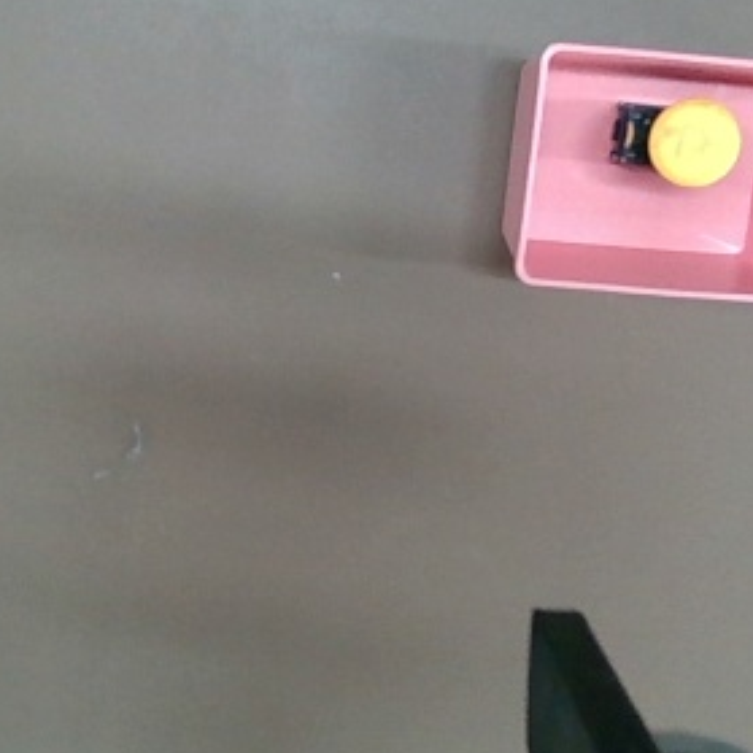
In the real world, how wide is the yellow button? Report lengths in millimetres. -> approx. 41 millimetres
Looking at this photo, what's the depth of the yellow button? Report lengths in millimetres. -> approx. 453 millimetres
